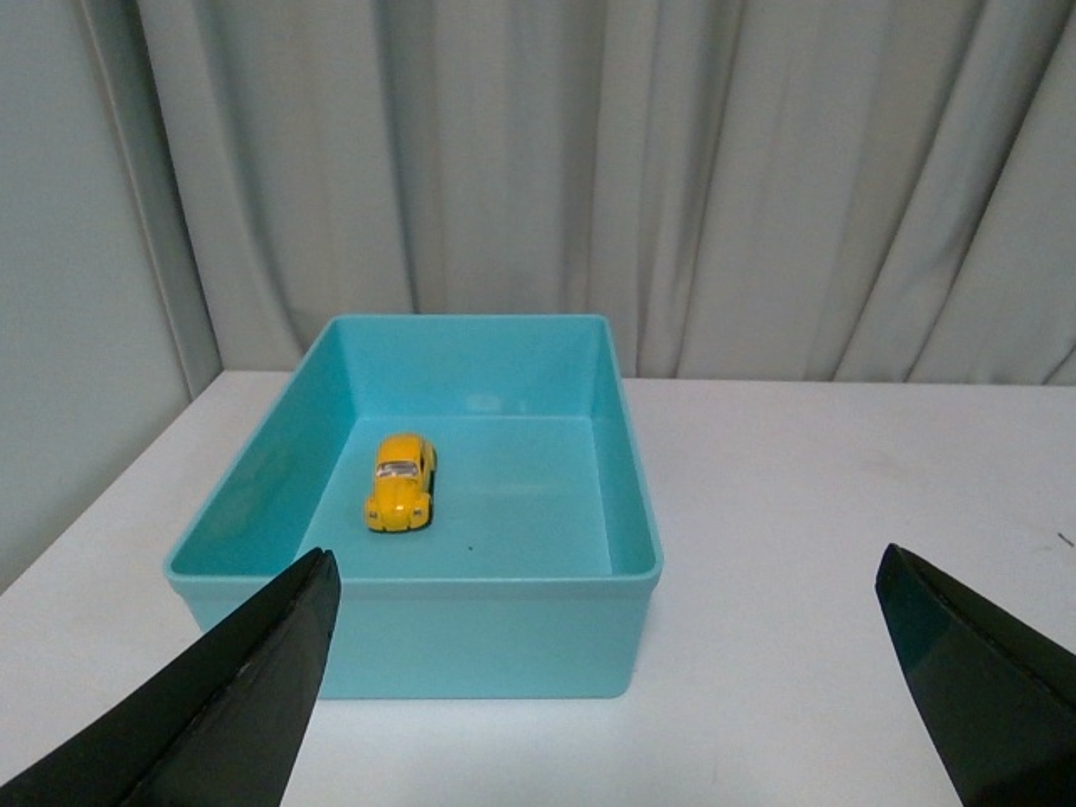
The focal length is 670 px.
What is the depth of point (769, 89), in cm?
52.7
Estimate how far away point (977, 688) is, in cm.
8.1
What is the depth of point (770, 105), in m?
0.535
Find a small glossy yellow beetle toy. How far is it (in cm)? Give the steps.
Location: (400, 481)
Edge pixels: (373, 481), (432, 485)
Apparent size = √((432 - 373)² + (485 - 481)²) = 59 px
Real size ≈ 4.3 cm
Distance = focal length × real size / apparent size = 670 × 4.3 / 59 = 48.8 cm
